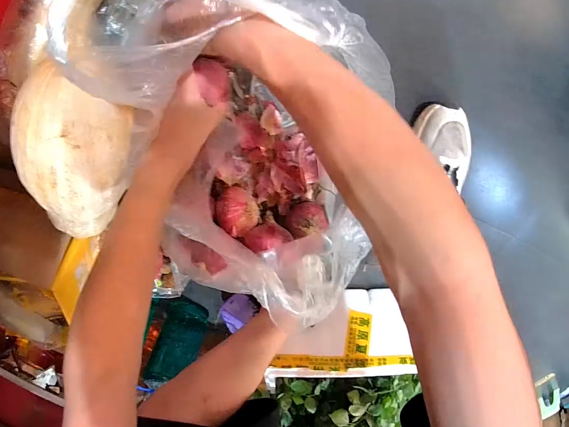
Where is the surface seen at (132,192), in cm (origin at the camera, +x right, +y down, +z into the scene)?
(-14.8, -2.2, 28.9)

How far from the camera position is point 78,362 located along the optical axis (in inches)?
7.04

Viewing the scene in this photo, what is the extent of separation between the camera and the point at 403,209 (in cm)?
15.6

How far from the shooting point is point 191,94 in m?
0.335

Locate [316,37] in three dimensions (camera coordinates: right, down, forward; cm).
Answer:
(3.0, -13.4, 21.8)

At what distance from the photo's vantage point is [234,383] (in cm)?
40.9

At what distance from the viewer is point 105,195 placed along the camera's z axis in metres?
0.330

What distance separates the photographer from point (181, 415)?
31.5 centimetres

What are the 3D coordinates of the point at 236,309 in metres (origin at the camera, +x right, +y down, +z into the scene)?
(-0.118, 0.239, 0.771)

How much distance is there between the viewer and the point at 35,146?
0.233 metres

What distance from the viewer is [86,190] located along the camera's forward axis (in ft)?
0.966

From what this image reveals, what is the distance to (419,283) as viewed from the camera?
0.156m
